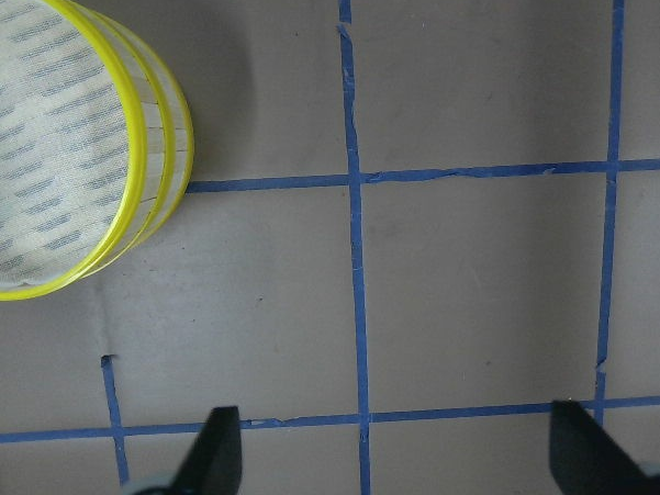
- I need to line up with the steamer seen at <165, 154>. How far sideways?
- left 0.151 metres
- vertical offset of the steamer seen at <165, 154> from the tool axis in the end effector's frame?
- up 0.095 metres
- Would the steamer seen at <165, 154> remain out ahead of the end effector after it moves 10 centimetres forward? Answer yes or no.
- yes
